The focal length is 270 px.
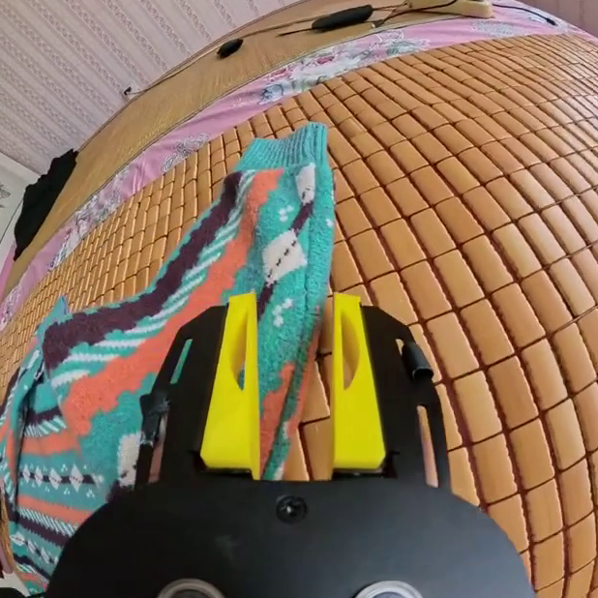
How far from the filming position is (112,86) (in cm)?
89.1

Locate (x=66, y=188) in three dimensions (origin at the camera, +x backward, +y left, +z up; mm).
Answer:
(-787, 927, 442)

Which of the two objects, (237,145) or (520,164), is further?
(237,145)

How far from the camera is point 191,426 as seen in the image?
6.5 cm

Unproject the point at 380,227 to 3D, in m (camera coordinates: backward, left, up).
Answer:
(-0.200, -0.063, 0.055)

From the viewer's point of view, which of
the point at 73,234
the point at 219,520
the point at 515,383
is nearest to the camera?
the point at 219,520

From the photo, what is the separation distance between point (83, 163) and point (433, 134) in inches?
48.77

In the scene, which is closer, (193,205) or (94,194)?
(193,205)

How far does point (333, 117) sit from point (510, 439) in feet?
1.136

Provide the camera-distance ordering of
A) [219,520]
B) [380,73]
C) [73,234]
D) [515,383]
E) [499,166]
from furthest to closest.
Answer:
1. [73,234]
2. [380,73]
3. [499,166]
4. [515,383]
5. [219,520]

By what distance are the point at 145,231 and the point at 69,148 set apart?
149.3 centimetres

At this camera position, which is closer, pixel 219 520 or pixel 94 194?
pixel 219 520

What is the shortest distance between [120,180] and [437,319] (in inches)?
25.31

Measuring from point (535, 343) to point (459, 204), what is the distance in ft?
0.373

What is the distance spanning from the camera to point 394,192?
0.680 feet

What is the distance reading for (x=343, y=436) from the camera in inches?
2.51

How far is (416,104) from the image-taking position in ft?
0.774

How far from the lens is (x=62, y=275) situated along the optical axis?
0.446 m

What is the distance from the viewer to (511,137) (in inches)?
7.01

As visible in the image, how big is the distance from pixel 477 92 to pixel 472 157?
0.123 m

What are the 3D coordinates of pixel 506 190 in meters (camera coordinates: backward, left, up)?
(-0.166, -0.163, 0.085)

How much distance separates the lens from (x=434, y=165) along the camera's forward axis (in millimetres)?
201

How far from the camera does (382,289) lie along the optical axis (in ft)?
0.596
